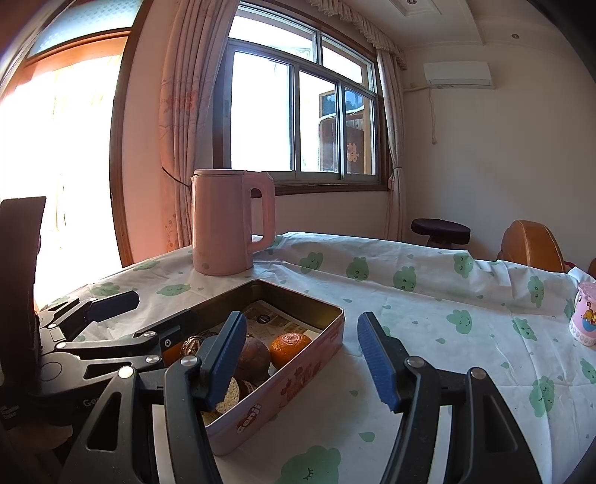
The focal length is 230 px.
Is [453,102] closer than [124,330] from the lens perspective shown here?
No

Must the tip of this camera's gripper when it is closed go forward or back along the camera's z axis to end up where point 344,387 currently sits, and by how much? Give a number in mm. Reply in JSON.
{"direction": "forward", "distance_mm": 66}

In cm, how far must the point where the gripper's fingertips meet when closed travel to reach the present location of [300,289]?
25.6

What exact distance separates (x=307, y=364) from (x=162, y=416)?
0.490 feet

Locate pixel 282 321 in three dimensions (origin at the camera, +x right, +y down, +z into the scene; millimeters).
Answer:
(-24, 88, 304)

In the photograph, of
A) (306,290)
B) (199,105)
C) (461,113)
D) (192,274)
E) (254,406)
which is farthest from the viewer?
(461,113)

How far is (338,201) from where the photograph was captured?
1.770 m

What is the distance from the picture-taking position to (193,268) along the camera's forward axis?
476 millimetres

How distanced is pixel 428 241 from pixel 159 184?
215.1cm

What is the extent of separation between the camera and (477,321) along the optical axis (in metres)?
0.264

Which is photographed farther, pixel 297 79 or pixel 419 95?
pixel 419 95

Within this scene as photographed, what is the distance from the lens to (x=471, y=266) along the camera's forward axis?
342mm

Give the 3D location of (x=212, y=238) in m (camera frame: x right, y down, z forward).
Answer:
(-0.177, -0.036, 0.436)

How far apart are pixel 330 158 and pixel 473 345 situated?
1830mm

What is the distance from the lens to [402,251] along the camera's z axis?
41.5 centimetres

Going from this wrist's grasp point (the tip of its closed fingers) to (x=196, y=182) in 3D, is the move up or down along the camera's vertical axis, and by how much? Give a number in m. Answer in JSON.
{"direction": "up", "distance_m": 0.186}

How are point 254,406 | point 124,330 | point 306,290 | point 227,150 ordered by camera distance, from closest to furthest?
point 254,406
point 124,330
point 306,290
point 227,150

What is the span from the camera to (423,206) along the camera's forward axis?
2248 mm

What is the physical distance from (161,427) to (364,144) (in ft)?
7.927

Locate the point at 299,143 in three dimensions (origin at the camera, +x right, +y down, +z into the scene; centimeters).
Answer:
(-0.8, -79.4, 147.4)

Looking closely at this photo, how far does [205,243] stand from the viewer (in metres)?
0.438

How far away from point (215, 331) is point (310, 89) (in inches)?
73.20

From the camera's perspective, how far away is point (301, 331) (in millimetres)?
285

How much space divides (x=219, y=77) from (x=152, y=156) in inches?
22.96

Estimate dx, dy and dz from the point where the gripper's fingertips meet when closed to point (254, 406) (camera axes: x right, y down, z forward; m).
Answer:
(-0.035, 0.074, 0.012)

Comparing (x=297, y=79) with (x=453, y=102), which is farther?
(x=453, y=102)

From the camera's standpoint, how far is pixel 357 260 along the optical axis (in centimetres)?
43.4
